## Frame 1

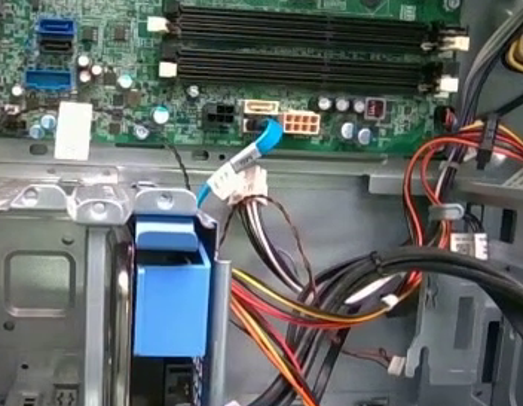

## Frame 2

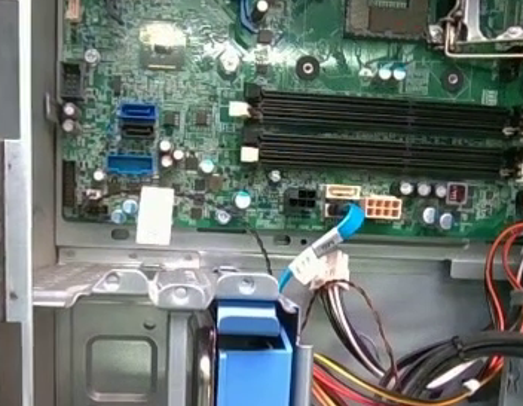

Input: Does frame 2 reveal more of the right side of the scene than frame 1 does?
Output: no
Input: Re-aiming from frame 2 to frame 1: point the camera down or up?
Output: down
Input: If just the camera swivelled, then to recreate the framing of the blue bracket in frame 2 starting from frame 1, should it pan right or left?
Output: left
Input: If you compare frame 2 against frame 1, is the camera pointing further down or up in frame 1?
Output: down
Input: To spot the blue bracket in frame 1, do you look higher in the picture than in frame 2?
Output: yes
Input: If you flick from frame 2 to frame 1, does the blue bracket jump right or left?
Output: left
